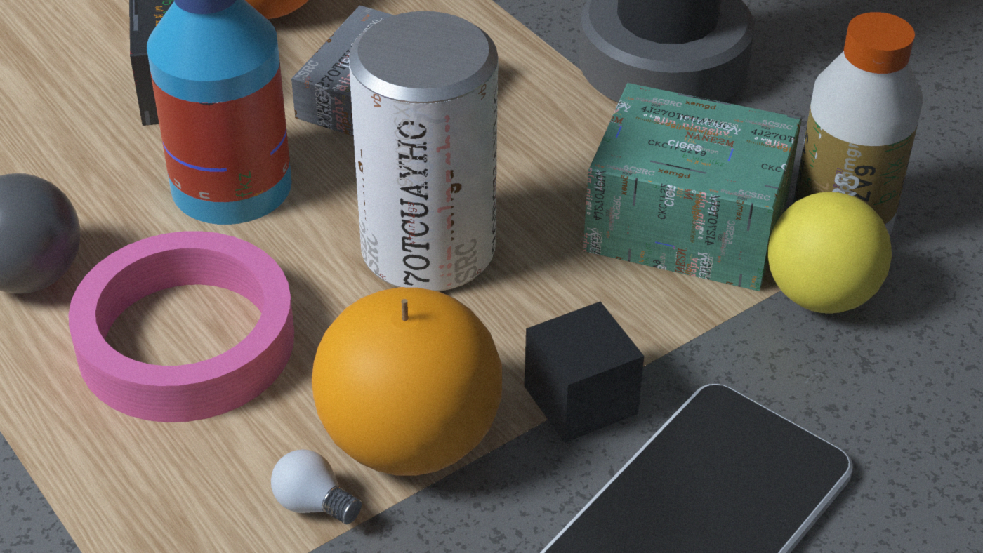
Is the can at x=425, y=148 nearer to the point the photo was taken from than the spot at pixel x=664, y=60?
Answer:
Yes.
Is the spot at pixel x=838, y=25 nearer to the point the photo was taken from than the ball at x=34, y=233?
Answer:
No.
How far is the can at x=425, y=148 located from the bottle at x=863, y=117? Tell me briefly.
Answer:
It comes to 0.203 m.
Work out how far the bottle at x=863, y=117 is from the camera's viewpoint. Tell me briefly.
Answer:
It's about 0.751 m away.
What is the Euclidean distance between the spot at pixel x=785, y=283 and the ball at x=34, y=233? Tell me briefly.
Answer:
My estimate is 0.345 m.
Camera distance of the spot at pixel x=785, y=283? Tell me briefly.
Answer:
Close to 0.756 m.
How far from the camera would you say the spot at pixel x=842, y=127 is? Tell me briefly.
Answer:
Looks like 0.758 m.
